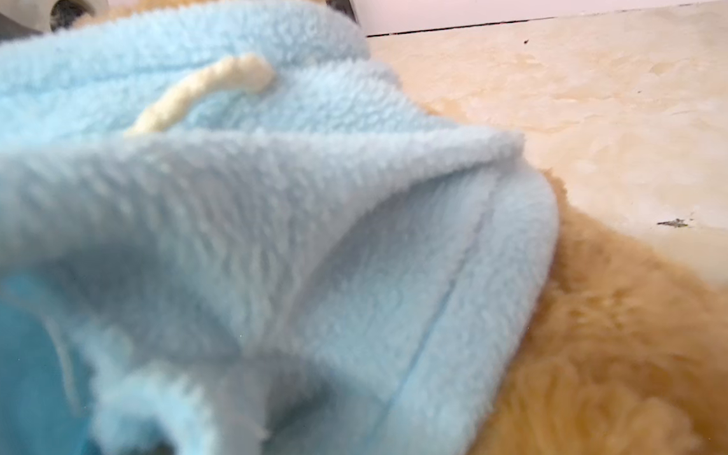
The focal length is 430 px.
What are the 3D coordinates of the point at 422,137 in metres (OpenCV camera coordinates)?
(0.009, -0.014, 0.069)

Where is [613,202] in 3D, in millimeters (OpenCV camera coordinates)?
(157, -15, 278)

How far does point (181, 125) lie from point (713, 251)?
270 mm

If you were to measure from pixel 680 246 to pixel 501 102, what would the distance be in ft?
0.723

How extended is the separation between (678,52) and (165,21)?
17.45 inches

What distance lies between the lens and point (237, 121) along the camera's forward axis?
0.063 metres

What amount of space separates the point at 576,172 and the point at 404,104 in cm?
27.8

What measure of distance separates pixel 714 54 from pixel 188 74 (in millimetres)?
438

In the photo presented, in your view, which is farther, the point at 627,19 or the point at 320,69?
the point at 627,19

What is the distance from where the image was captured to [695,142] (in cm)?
29.1

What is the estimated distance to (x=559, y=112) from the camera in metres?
0.371

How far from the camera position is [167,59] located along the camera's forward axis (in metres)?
0.062

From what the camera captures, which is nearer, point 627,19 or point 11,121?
point 11,121

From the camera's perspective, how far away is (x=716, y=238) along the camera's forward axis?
235 millimetres

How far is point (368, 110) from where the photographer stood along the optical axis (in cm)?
6.9

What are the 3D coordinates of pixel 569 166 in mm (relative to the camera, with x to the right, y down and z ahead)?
(148, -42, 317)

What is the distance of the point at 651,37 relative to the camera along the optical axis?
40.8 centimetres

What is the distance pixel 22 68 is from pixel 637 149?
1.126 ft

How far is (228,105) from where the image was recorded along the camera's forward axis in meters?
0.063

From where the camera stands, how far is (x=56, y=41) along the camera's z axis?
0.061 metres
